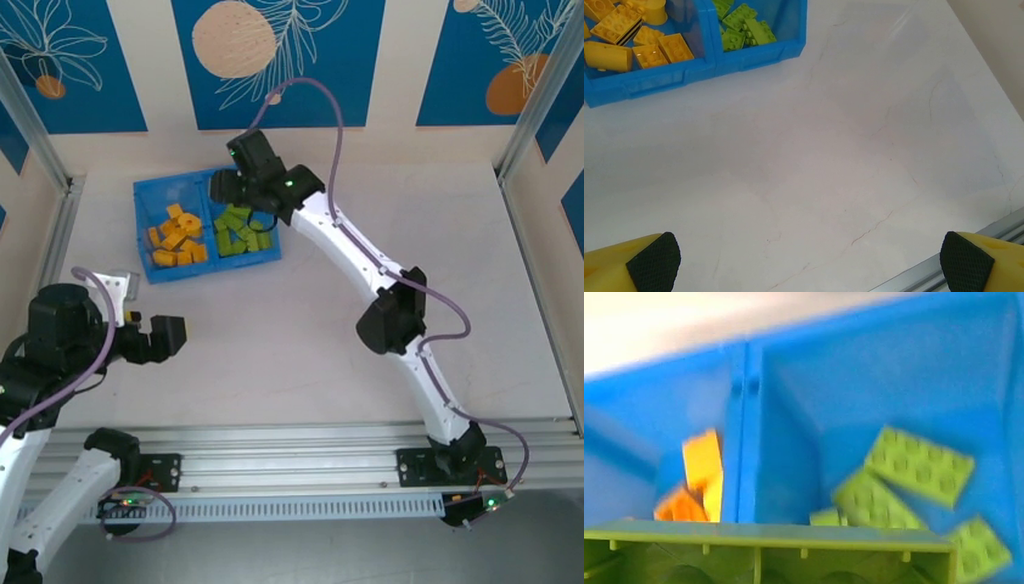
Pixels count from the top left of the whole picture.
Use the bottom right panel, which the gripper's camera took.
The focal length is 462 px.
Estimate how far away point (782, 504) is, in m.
0.273
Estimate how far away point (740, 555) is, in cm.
8.4
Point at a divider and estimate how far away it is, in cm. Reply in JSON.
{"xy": [743, 423], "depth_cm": 25.9}
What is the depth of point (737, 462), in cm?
25.2
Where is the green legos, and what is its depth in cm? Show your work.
Location: (919, 464)
Edges: (872, 448), (967, 485)
Apparent size = √((967 - 872)² + (485 - 448)²) = 102 px
True size ≈ 6.4 cm
Distance from the camera = focal length · true size / apparent size = 462 · 6.4 / 102 = 29.0 cm
